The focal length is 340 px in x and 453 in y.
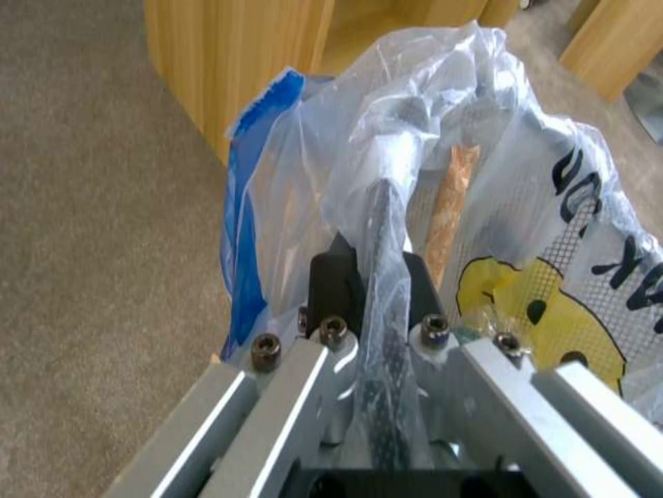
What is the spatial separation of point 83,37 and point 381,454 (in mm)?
800

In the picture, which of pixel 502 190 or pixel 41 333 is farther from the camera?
pixel 41 333

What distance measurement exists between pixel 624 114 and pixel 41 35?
5.630ft

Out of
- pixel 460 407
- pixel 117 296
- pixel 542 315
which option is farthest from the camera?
pixel 117 296

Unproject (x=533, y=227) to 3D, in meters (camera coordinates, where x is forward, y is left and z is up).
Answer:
(0.202, -0.125, 0.010)

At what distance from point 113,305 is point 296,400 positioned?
48.2 centimetres

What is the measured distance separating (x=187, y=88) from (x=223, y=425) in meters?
0.60

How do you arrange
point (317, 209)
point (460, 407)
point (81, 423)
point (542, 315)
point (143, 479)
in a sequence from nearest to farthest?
point (143, 479)
point (460, 407)
point (317, 209)
point (542, 315)
point (81, 423)

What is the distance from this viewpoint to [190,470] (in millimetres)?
65

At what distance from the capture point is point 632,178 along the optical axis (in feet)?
3.34

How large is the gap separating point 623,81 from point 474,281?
4.507ft

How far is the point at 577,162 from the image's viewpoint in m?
0.18

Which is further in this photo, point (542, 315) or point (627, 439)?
point (542, 315)

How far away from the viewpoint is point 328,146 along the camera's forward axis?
139 mm

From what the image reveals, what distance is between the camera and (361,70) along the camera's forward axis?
0.14m

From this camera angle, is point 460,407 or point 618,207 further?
point 618,207

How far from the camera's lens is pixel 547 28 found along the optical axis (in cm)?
132.3

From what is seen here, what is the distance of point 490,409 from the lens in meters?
0.07

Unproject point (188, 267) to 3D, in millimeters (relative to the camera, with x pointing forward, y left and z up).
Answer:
(511, 214, -21)

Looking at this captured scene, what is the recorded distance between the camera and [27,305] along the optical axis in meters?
0.43

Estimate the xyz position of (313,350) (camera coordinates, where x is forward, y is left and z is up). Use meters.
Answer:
(0.086, 0.004, -0.020)

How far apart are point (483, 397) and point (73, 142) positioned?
26.11 inches

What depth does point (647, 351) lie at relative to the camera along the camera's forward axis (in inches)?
7.46
